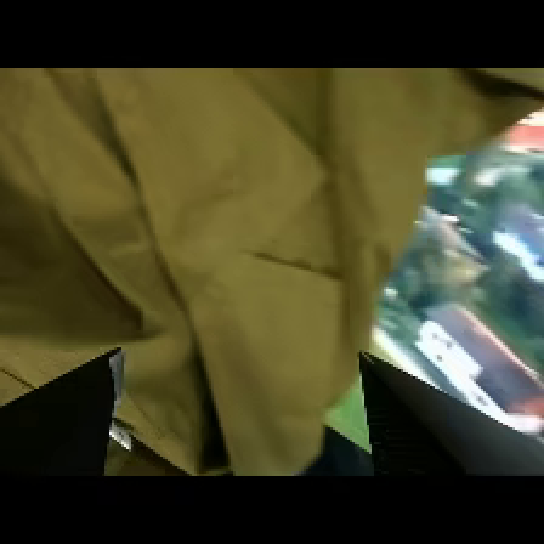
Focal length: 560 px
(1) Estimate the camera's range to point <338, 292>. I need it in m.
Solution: 0.29 metres.
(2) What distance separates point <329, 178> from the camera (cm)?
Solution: 28 centimetres.
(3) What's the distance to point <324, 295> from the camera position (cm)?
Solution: 29 centimetres.
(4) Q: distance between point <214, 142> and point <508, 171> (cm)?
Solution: 14 centimetres.
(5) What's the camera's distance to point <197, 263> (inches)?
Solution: 11 inches.
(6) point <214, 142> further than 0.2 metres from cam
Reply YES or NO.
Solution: YES.
